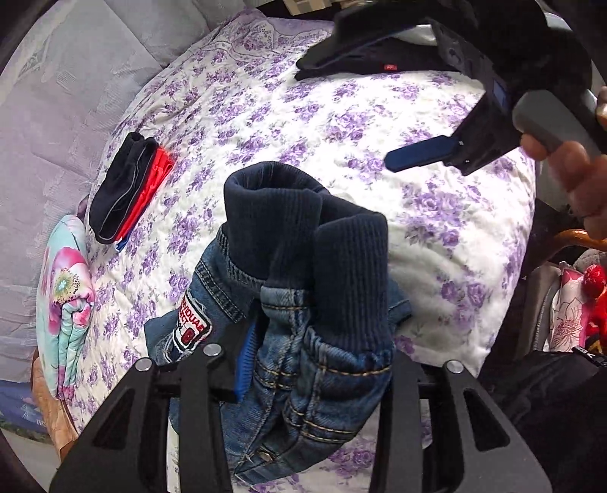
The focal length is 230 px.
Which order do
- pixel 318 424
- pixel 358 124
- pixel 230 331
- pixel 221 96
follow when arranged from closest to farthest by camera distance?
1. pixel 318 424
2. pixel 230 331
3. pixel 358 124
4. pixel 221 96

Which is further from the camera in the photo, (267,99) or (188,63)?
(188,63)

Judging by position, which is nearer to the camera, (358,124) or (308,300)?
(308,300)

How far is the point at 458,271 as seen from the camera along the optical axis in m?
0.159

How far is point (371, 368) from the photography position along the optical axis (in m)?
0.062

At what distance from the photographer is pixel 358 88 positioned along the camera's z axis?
29.8cm

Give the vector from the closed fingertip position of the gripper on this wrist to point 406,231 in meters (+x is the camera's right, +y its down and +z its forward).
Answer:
(0.094, -0.051, 0.060)

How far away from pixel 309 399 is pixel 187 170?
431 mm

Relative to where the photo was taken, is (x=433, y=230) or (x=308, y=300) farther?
(x=433, y=230)

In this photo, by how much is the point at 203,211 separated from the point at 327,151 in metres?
0.190

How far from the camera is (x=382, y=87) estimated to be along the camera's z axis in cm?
27.8

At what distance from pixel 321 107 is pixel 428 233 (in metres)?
0.257

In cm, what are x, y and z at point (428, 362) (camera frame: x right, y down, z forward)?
(9.8, 8.7, 14.3)

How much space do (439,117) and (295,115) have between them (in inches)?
8.60

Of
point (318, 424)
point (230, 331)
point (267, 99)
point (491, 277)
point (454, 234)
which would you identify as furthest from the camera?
point (267, 99)

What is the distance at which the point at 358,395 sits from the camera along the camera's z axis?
0.200 ft

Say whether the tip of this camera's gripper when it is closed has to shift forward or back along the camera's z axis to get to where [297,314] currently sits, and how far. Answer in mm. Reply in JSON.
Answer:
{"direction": "back", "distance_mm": 53}

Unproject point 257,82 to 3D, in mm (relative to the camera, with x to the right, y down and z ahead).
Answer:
(-102, -399, 445)

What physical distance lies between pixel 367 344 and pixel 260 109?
0.442 m

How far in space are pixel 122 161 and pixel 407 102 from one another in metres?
0.559

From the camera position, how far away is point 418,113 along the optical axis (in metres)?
0.237

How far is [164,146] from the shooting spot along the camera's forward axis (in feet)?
1.681

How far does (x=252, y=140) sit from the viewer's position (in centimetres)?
34.3

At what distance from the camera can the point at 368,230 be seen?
0.223 feet

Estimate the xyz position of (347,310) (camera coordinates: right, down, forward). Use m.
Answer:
(0.014, 0.019, 0.068)

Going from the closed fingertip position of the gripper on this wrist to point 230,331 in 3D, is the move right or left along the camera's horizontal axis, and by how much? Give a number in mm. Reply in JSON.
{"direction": "left", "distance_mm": 27}

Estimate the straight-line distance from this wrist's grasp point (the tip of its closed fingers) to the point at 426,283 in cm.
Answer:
10.8
